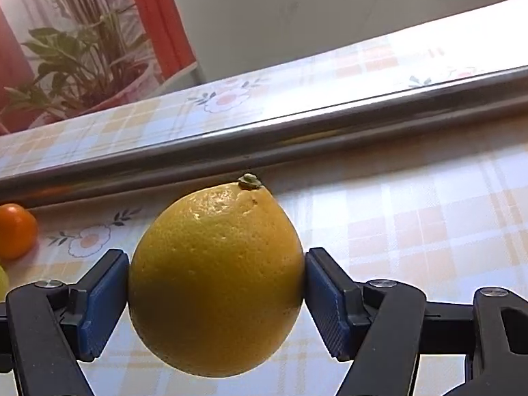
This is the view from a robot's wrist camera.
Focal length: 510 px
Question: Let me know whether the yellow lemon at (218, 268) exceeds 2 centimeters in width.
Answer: yes

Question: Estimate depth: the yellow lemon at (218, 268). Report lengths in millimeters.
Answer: 120 millimeters

